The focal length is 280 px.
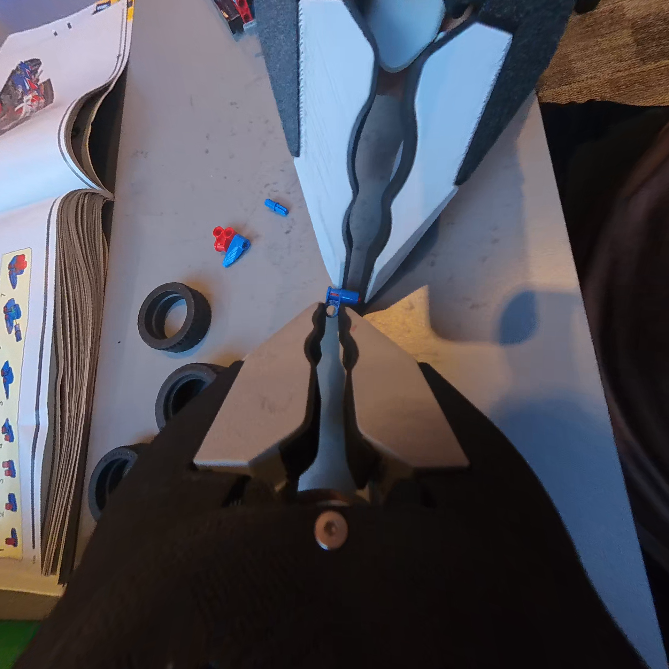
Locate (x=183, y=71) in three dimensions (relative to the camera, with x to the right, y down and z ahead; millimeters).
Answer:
(-127, -222, 237)

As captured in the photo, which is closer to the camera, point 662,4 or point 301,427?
point 301,427

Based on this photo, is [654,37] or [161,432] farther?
[654,37]

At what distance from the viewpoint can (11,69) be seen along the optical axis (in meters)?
0.311

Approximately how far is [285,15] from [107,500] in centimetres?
23.4

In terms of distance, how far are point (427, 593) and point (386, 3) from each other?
161 mm

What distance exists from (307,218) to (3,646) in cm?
27.4

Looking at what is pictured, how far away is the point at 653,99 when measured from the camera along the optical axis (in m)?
0.771

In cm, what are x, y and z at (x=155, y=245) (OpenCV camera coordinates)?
(-12.9, -6.4, 20.3)

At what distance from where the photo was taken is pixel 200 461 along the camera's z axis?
65 mm

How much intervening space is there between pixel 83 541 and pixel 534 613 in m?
0.233

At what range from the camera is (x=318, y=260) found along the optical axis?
16.6cm

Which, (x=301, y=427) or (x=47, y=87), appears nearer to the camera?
(x=301, y=427)

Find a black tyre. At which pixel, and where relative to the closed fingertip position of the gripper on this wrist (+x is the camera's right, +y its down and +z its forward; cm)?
(174, 317), offset (-10.5, 0.4, 3.3)

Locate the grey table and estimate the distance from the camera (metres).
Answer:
(202,127), 0.217 metres

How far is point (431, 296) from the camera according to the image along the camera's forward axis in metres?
0.145

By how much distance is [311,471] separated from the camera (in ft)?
0.465

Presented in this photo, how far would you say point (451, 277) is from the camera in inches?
5.68

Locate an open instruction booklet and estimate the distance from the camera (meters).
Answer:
(47, 253), 0.181 meters

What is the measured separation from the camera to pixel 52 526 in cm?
16.0
